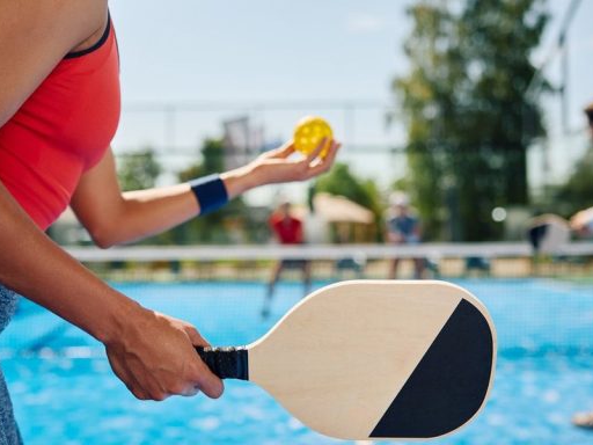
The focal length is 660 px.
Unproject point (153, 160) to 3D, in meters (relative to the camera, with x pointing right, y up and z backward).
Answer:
(-3.52, 1.52, -16.16)

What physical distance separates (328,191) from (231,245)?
88.8 ft

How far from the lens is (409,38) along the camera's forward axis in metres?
28.8

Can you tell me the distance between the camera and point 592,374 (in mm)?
5934

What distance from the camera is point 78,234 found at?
16.6 metres

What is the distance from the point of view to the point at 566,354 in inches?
269

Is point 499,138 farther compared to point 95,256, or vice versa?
point 499,138

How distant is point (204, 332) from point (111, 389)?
2582 mm

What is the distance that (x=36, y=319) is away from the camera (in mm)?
9450

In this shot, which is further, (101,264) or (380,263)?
(380,263)

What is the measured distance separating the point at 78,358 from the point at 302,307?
6.09 m

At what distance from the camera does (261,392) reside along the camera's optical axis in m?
5.23

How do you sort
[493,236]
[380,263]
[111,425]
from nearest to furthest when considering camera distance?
[111,425], [380,263], [493,236]

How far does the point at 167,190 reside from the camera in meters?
1.66

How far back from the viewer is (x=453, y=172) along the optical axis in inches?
808

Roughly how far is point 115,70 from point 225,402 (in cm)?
417

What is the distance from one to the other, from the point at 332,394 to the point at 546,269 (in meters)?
16.7

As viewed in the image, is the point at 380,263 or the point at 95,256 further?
the point at 380,263

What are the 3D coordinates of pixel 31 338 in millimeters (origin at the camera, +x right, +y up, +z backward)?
(-3145, -1384, -7762)

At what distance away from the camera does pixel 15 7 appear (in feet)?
2.64

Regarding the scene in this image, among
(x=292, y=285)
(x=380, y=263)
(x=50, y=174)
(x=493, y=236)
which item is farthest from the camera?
(x=493, y=236)

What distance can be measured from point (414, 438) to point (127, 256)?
5.48 meters

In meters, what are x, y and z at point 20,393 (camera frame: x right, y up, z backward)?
(-2.19, -1.35, -5.17)
